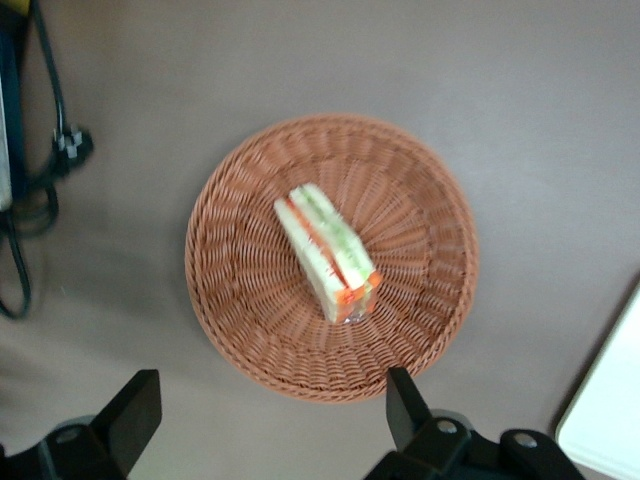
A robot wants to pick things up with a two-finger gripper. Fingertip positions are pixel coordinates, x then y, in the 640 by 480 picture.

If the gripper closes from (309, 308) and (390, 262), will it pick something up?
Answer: Yes

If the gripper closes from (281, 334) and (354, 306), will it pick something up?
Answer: No

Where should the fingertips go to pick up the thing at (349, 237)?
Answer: [[300, 284], [373, 239]]

